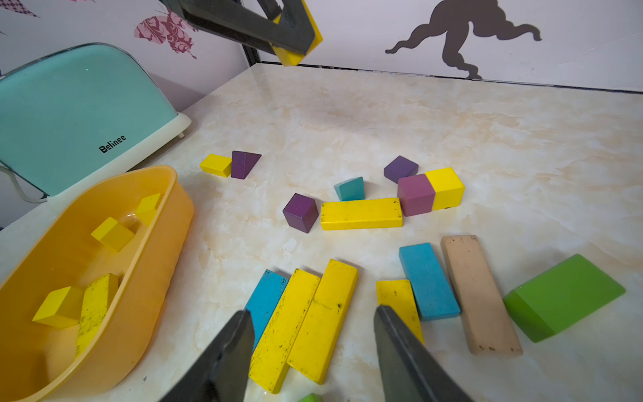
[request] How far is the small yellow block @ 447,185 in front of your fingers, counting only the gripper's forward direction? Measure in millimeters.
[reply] 155 mm.
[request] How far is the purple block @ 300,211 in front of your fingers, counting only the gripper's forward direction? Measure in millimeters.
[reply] 160 mm.
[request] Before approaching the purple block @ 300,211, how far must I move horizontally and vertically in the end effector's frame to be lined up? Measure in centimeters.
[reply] Left: 1.7 cm, down: 4.5 cm.
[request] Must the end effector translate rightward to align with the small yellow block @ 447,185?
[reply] Yes.
